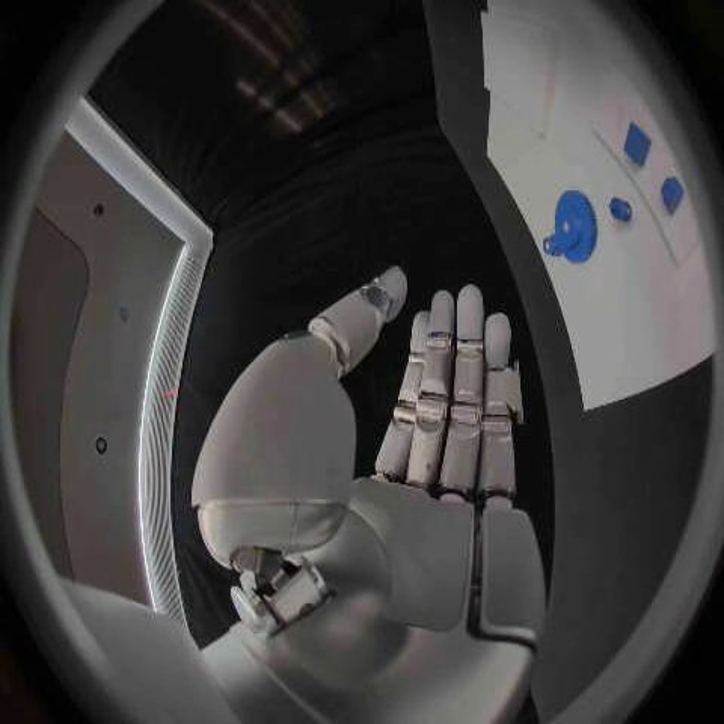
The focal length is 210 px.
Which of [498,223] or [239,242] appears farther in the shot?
[239,242]

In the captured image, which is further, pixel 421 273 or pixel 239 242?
pixel 239 242

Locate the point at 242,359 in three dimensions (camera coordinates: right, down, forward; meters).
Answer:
(-0.558, -0.010, 0.840)

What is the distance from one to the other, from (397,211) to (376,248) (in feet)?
0.477

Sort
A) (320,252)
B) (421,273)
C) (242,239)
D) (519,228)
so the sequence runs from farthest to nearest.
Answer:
1. (242,239)
2. (320,252)
3. (421,273)
4. (519,228)

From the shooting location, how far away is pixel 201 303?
3.877ft

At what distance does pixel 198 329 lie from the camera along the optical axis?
1.119 metres

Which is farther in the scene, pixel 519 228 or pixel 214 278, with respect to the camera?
pixel 214 278

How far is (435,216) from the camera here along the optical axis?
598 mm

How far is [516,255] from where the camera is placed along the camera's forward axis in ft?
0.965

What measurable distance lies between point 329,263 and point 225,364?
0.661 m

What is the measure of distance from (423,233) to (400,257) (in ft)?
0.333

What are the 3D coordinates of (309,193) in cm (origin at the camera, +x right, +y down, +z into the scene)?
(-28.3, -69.6, 90.6)

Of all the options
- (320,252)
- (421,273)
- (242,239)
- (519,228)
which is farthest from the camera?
(242,239)

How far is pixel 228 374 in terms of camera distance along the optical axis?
865 millimetres

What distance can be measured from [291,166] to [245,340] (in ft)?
2.860

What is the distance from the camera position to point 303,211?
2.910 ft

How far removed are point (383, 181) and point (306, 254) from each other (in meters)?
0.407

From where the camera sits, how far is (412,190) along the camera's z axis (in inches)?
26.06

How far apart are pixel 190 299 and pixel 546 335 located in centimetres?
188.9

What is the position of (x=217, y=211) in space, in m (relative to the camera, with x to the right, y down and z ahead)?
(-1.156, -0.949, 1.212)

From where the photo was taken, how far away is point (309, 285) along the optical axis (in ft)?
2.481

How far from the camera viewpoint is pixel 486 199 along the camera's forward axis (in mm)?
349
